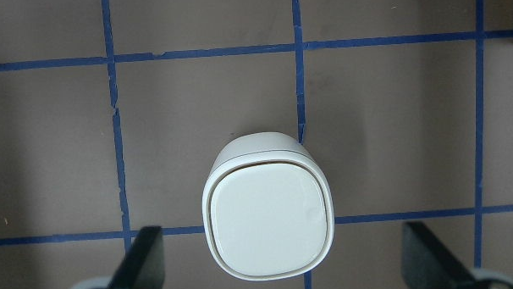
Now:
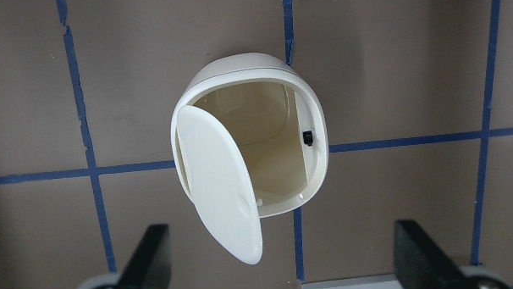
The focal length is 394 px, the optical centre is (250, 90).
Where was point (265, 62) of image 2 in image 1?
[280, 143]
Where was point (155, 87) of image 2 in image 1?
[185, 161]
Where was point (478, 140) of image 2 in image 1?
[472, 216]
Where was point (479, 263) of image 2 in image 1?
out of view
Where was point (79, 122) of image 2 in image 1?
[119, 190]
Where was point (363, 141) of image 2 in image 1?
[367, 214]
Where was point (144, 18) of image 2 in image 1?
[180, 103]
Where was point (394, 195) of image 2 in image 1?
[397, 266]
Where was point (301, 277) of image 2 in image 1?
out of view
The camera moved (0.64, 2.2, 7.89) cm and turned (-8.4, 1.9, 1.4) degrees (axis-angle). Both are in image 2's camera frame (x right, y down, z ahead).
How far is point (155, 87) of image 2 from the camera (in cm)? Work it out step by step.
Same point in image 1: (185, 161)
Lens distortion: small
With the camera's turn undone = (185, 161) rotated by (8.4, -1.9, -1.4) degrees = (174, 104)
Shift in x = 174 − 155 = 19 px
Pixels from centre = 174 − 250 = -76 px
Depth = (focal length × move right − pixels from centre × move ahead) / shift = (394 × 0.64 − (-76) × 7.89) / 19 = (252.16 − (-599.64)) / 19 = 851.8 / 19 = 44.8 cm
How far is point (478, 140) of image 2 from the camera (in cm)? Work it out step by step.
Same point in image 1: (472, 216)
Lens distortion: small
With the camera's turn undone = (472, 216) rotated by (8.4, -1.9, -1.4) degrees = (450, 148)
Shift in x = 450 − 478 = -28 px
Pixels from centre = 450 − 250 = 200 px
Depth = (focal length × move right − pixels from centre × move ahead) / shift = (394 × 0.64 − 200 × 7.89) / (-28) = (252.16 − 1578) / (-28) = -1325.84 / (-28) = 47.4 cm
